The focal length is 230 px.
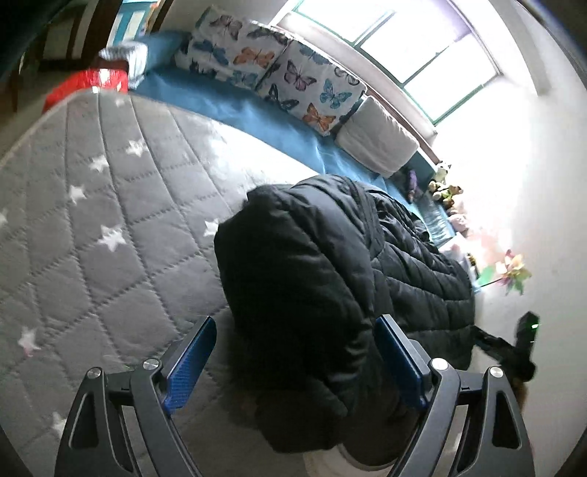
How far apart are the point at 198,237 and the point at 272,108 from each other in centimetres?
124.9

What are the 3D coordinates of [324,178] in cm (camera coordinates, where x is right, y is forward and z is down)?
(2.5, 17.1, -6.0)

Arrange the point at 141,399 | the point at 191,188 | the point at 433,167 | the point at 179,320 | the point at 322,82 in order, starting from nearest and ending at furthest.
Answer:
the point at 141,399, the point at 179,320, the point at 191,188, the point at 322,82, the point at 433,167

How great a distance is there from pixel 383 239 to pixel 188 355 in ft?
0.605

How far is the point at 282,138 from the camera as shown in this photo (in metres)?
1.004

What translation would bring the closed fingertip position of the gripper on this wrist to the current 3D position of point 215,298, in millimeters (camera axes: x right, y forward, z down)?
(-65, 51, 2)

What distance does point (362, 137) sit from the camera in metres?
1.400

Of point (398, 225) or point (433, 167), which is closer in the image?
point (398, 225)

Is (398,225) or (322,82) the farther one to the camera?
(322,82)

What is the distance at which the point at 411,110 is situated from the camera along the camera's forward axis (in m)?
1.840

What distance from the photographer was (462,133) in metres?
1.670

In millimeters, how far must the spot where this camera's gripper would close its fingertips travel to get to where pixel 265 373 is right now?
83

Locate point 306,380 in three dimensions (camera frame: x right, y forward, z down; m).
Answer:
(0.008, 0.112, 0.070)

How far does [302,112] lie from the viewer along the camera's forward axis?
1219 mm

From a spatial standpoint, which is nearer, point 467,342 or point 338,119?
point 467,342

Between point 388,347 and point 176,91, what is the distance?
1149 millimetres

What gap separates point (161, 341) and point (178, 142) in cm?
22.9

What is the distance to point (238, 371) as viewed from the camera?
0.163 m

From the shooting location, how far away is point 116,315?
12.5 cm

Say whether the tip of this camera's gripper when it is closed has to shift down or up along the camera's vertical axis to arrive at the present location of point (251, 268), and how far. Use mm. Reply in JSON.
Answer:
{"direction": "up", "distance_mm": 28}

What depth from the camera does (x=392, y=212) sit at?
0.882 ft

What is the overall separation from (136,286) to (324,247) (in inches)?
5.67

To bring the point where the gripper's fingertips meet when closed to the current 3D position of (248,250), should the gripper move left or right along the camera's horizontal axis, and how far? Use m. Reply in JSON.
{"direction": "left", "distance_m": 0.023}

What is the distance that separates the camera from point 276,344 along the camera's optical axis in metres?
0.119

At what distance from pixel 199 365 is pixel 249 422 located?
0.342ft

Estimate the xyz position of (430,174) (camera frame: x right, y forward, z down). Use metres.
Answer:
(1.304, 1.748, -0.761)

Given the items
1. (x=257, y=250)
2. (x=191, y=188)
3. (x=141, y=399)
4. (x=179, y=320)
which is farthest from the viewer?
(x=191, y=188)
